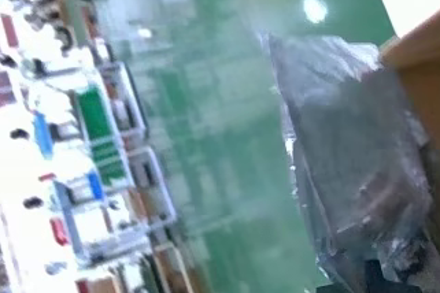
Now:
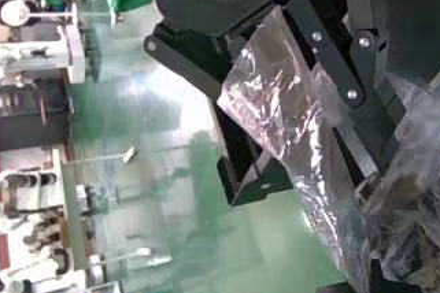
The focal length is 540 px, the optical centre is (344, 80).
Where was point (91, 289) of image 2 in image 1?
[98, 68]
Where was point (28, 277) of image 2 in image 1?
[37, 56]
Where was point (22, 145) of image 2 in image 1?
out of view
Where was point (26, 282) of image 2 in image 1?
[37, 61]
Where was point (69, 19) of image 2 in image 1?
out of view
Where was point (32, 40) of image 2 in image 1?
out of view
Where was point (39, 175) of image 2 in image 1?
out of view
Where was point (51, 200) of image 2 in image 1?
out of view
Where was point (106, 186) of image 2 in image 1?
out of view
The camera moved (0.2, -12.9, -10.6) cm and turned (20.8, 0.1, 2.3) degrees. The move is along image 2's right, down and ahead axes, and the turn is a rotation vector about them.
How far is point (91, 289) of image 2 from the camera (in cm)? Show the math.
Match in image 1: (98, 68)
Lens distortion: small
Without the rotation = (98, 68) rotated by (-20.8, -0.1, -2.3) degrees = (85, 283)
Shift in x = 85 - 91 = -6 px, too small to triangulate
Depth by eye ≈ 572.5 cm
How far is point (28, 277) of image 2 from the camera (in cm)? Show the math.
Match in image 1: (37, 56)
Lens distortion: too large to triangulate
Depth by eye ≈ 577.0 cm
